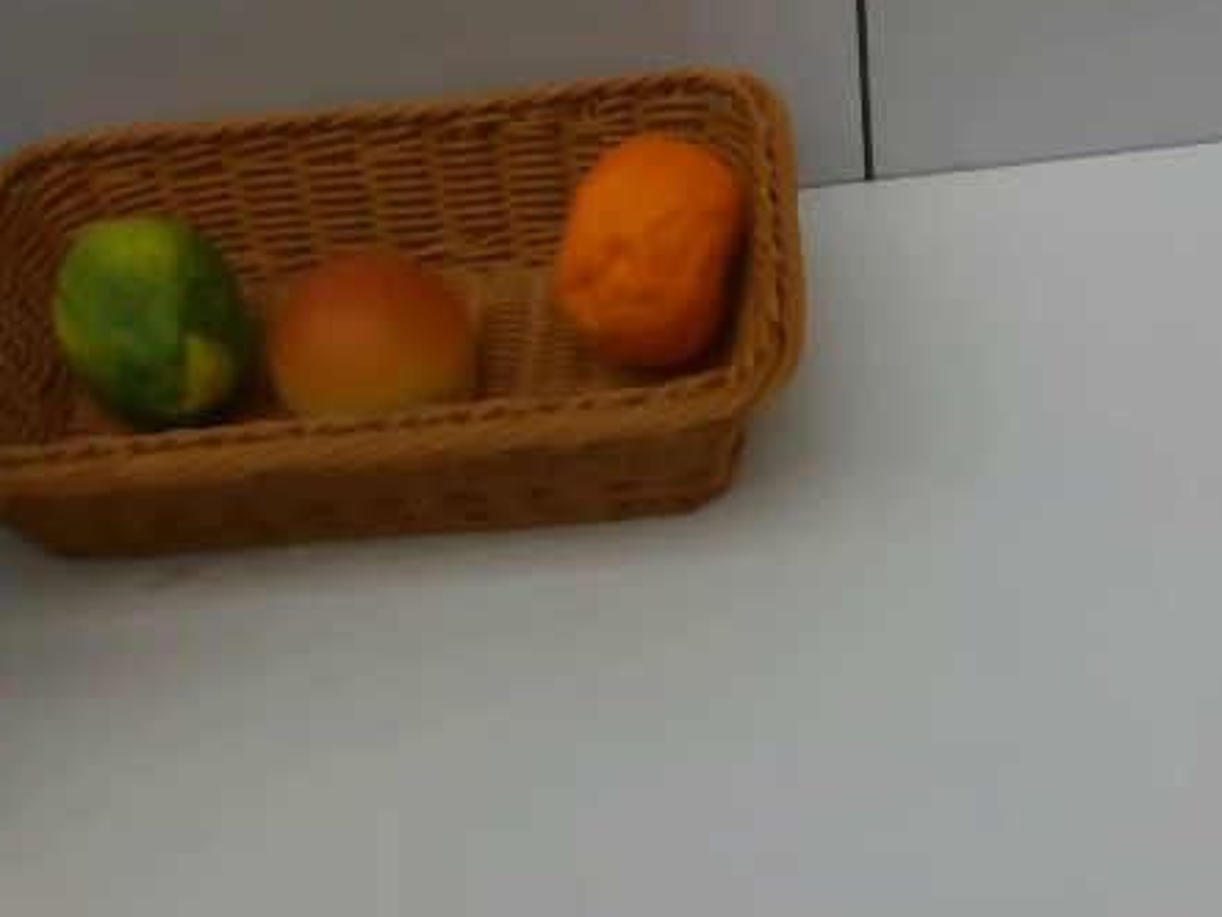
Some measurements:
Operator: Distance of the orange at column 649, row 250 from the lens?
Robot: 528 millimeters
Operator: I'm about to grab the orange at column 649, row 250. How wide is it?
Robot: 58 millimeters
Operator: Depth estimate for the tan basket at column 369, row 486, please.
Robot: 518 millimeters
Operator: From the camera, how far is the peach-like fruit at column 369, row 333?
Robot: 535 millimeters
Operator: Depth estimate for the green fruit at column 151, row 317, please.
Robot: 534 millimeters
